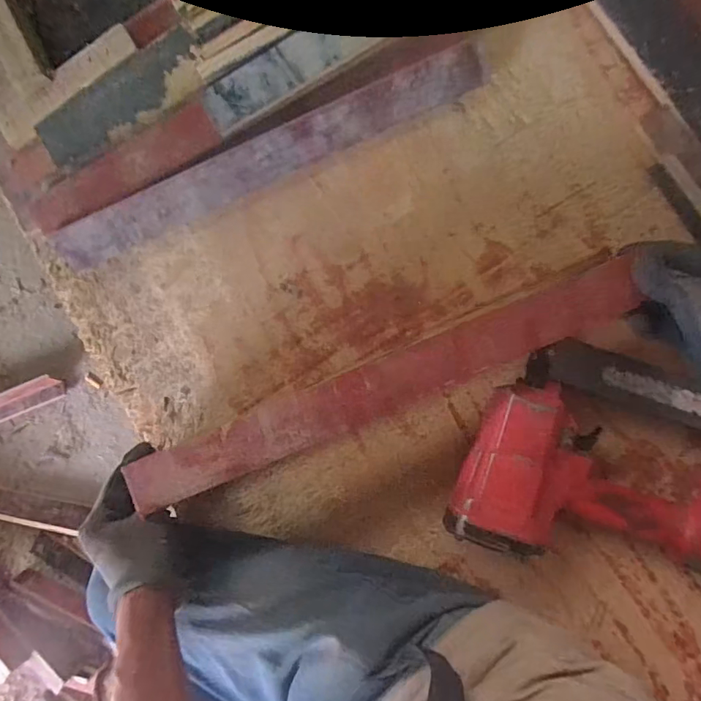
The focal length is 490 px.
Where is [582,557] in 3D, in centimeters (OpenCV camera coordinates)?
(24.2, 21.6, 50.9)

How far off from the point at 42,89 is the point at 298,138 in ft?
1.106

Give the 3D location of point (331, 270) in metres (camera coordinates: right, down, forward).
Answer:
(-0.022, -0.091, 0.552)

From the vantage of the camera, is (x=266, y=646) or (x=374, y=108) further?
(x=374, y=108)

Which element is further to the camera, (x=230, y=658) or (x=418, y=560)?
(x=418, y=560)

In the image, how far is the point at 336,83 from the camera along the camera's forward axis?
1.741ft

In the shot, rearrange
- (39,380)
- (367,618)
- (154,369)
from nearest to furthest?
(367,618) → (154,369) → (39,380)

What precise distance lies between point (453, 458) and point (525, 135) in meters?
0.366

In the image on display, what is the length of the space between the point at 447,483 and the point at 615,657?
0.240m

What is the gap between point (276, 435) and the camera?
0.434 m

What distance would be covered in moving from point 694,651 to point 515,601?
183 millimetres

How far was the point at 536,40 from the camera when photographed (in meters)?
0.545

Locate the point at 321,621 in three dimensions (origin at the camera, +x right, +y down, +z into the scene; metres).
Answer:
(-0.025, 0.238, 0.428)

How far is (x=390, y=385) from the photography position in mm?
436

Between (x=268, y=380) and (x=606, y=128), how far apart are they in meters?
0.467

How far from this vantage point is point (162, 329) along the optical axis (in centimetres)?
57.0

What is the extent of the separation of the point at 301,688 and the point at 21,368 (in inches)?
50.51

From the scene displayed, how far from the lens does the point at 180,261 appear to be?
57.5cm

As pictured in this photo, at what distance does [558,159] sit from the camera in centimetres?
53.6

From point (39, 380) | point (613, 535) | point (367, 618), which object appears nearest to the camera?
point (367, 618)

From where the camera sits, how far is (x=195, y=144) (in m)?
0.552

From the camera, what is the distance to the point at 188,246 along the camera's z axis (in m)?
0.572
